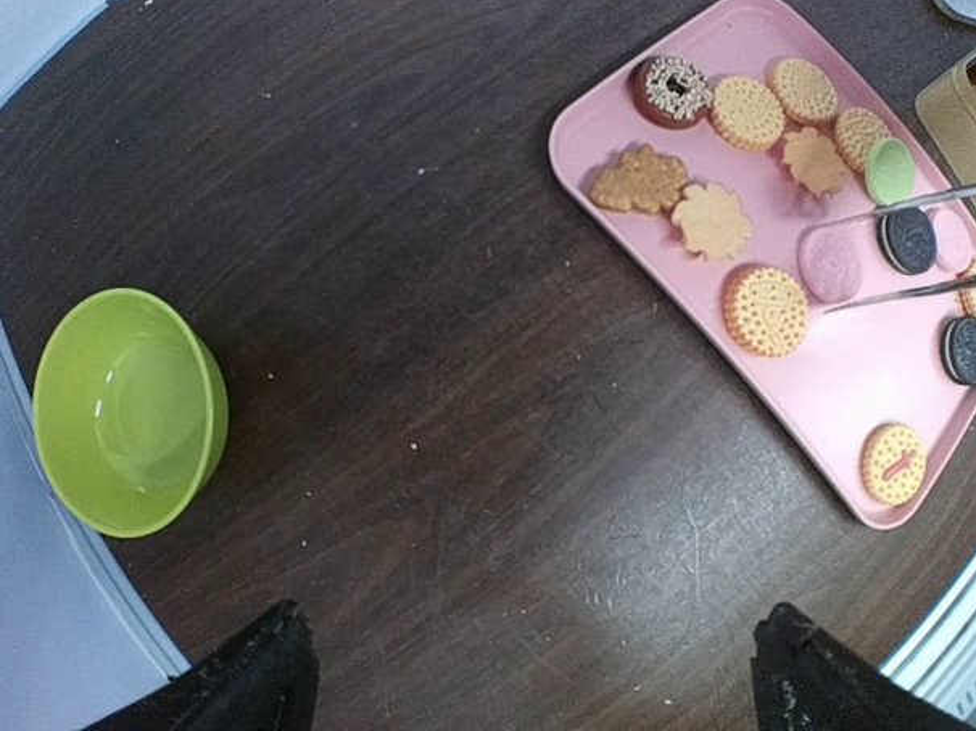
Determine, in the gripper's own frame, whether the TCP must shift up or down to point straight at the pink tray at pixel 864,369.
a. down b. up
a.
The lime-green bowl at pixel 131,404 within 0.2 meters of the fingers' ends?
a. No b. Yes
a.
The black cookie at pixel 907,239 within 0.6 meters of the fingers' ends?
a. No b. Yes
b.
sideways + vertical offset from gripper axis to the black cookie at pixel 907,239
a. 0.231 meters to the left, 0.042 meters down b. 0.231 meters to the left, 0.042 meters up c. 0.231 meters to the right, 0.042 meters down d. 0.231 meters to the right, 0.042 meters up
d.
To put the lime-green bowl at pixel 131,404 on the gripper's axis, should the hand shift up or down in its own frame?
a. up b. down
b.
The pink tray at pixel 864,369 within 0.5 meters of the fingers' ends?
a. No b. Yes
b.
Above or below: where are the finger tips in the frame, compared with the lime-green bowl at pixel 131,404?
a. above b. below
b.
